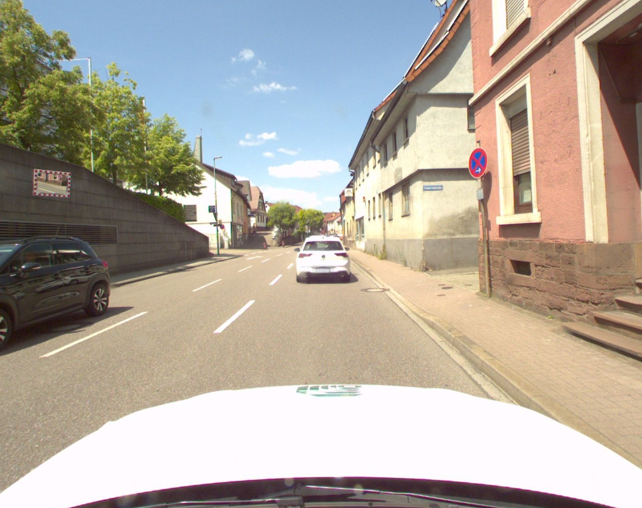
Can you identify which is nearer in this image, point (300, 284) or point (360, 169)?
point (300, 284)

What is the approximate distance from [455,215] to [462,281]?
125 inches

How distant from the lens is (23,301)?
20.6ft

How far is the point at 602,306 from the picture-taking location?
499 centimetres

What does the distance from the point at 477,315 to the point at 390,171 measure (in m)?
11.9

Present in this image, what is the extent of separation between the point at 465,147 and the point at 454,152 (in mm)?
420

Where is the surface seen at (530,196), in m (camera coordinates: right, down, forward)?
(3.32, -0.90, 6.31)

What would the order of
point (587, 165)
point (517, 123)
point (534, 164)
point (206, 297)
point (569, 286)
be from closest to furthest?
point (587, 165) → point (569, 286) → point (534, 164) → point (517, 123) → point (206, 297)

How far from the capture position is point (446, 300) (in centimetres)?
834

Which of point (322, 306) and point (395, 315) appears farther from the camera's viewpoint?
point (322, 306)

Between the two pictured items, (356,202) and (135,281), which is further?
(356,202)

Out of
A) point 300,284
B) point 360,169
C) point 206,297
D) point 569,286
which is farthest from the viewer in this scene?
point 360,169

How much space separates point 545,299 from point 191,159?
28.0 metres

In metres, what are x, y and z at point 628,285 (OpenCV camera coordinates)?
(3.82, 0.38, 5.00)

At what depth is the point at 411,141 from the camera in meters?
13.8

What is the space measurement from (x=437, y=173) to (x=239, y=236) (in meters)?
45.1

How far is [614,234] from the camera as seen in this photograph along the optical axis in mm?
5022

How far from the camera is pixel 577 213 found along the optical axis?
5.22 m

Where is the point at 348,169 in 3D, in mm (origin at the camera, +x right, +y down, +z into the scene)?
(2456, -7444, 35353)

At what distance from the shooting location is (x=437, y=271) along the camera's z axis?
13033mm

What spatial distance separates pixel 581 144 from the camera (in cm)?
503

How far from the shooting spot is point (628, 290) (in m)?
5.00

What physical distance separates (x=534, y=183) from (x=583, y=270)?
167cm
